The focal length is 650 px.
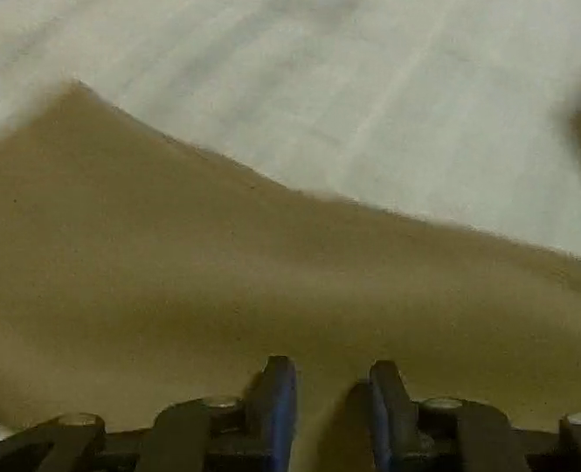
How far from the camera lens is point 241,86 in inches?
8.55

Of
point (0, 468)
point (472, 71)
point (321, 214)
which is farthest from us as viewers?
point (472, 71)

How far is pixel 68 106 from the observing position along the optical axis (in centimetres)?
19.7

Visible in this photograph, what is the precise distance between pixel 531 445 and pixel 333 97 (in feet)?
0.512

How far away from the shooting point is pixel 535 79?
0.253 metres

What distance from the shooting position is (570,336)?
161mm

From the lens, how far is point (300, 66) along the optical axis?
23.0 centimetres

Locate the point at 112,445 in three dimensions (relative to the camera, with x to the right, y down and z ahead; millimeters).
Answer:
(-27, 31, 92)

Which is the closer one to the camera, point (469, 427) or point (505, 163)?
point (469, 427)

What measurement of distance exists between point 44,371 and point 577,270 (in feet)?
0.475

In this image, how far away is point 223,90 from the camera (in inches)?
8.45

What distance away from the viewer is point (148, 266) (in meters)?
0.162

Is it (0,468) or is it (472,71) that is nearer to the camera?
(0,468)

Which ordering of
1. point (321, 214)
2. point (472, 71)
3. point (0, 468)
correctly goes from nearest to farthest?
point (0, 468) < point (321, 214) < point (472, 71)

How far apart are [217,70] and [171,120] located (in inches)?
1.20

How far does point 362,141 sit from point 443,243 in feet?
0.162

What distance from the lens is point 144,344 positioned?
15.1 cm

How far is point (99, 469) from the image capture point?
8.6cm

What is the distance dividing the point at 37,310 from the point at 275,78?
0.117 m

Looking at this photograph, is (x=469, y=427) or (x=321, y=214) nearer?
(x=469, y=427)

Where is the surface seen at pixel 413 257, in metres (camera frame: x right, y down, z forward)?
(0.033, 0.006, 0.173)

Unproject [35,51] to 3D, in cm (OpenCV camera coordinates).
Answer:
(-9.0, -6.4, 21.0)

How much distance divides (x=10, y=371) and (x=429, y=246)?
113 millimetres
